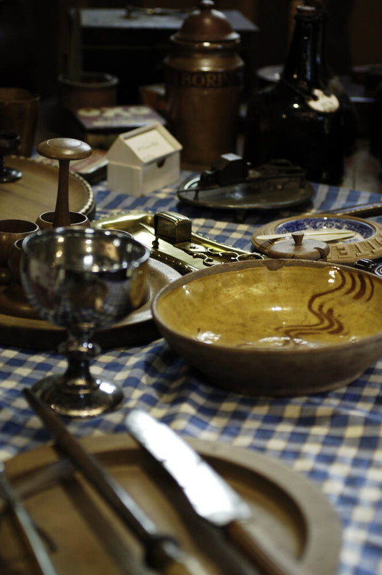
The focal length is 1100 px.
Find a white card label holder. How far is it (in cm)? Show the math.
Pixel: (143, 161)
Edge pixels: (107, 183), (176, 140)
Apparent span = √((176 − 107)² + (183 − 140)²) = 81 px
True span ≈ 10.1 cm
Distance = focal length × true span / apparent span = 1100 × 10.1 / 81 = 137.2 cm
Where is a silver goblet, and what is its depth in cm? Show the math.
Pixel: (82, 305)
Edge pixels: (77, 415), (85, 228)
Apparent span = √((85 − 77)² + (415 − 228)²) = 187 px
True span ≈ 14.2 cm
Distance = focal length × true span / apparent span = 1100 × 14.2 / 187 = 83.5 cm
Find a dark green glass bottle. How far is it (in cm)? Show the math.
Pixel: (299, 111)
Edge pixels: (301, 6), (308, 178)
Apparent span = √((308 − 301)² + (178 − 6)²) = 172 px
True span ≈ 22.0 cm
Distance = focal length × true span / apparent span = 1100 × 22.0 / 172 = 140.7 cm
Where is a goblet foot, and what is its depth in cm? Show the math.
Pixel: (78, 396)
Edge pixels: (33, 391), (121, 400)
Apparent span = √((121 − 33)² + (400 − 391)²) = 88 px
True span ≈ 6.8 cm
Distance = focal length × true span / apparent span = 1100 × 6.8 / 88 = 85.0 cm
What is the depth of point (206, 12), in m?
1.510
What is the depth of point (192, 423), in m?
0.837
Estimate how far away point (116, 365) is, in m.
0.914
